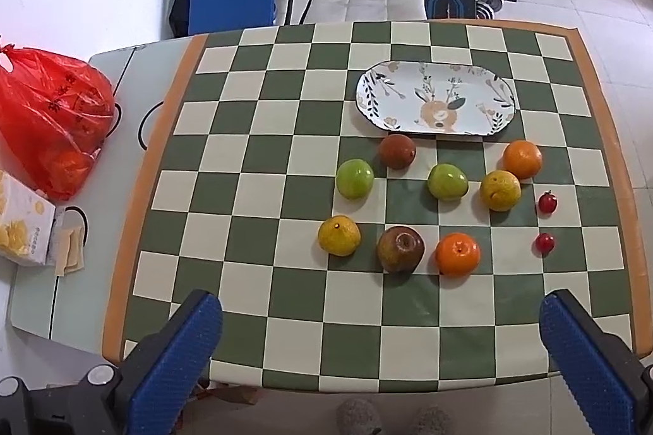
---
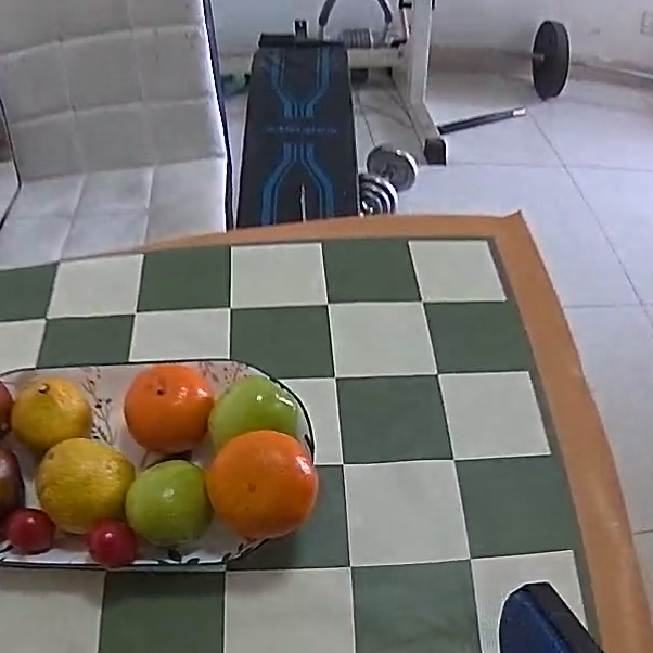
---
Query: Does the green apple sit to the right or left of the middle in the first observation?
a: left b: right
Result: b
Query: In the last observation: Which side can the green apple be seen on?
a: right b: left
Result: b
